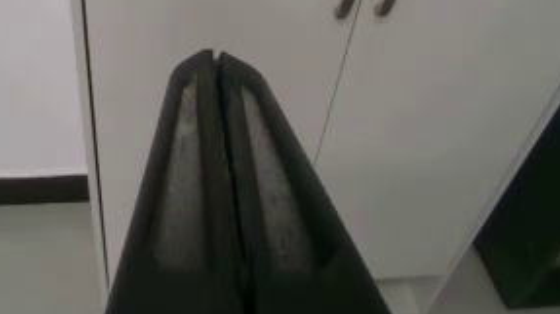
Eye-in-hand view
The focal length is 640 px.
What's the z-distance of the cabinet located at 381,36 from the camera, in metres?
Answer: 0.645 metres from the camera.
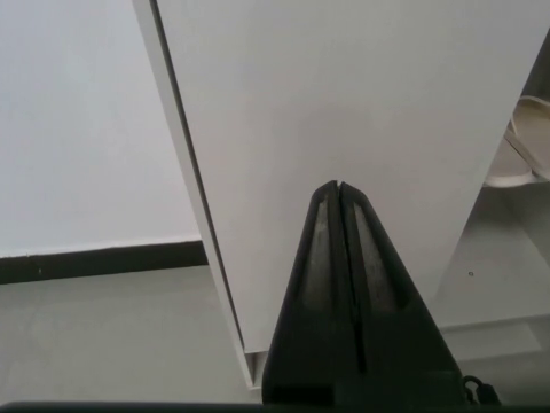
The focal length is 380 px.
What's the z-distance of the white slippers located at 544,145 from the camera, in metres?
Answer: 0.438 metres from the camera.
